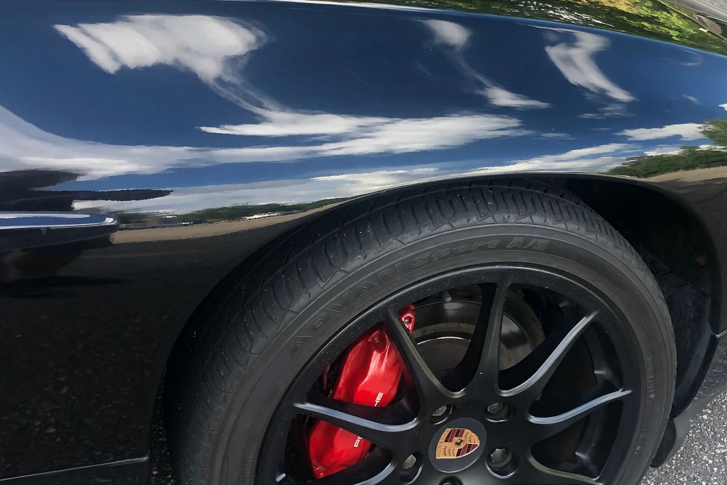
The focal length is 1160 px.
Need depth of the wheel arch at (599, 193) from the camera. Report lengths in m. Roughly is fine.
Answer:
approx. 1.54 m
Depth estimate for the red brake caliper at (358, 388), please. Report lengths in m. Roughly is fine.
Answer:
approx. 1.43 m
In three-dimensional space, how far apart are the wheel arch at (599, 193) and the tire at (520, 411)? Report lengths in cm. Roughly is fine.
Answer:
approx. 31 cm
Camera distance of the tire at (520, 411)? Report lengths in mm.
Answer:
approx. 1443 mm
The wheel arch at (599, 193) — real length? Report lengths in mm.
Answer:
approx. 685 mm
